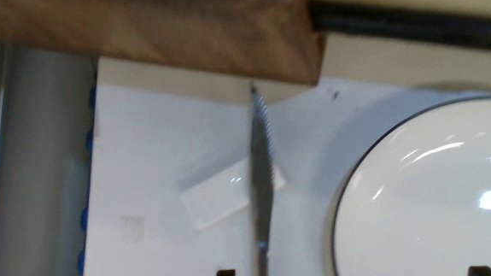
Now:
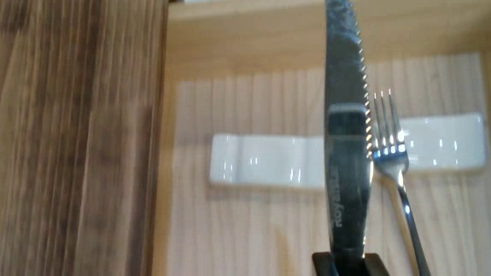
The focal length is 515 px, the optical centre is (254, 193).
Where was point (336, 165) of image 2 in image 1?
moved
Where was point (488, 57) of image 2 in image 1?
out of view
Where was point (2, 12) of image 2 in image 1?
out of view
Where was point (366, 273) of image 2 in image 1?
on the gripper
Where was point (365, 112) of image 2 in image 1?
moved
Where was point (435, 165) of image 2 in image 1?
out of view
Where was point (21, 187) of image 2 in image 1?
out of view
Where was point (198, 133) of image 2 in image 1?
out of view
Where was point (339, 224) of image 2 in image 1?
moved
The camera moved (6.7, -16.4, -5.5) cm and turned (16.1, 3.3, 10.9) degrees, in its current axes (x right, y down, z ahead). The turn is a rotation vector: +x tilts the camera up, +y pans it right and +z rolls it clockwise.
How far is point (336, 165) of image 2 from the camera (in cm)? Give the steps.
In image 1: it moved, so can't triangulate
Estimated depth ≈ 16.5 cm
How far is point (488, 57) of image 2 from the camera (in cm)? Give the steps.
In image 1: out of view, so can't triangulate
Estimated depth ≈ 44.4 cm
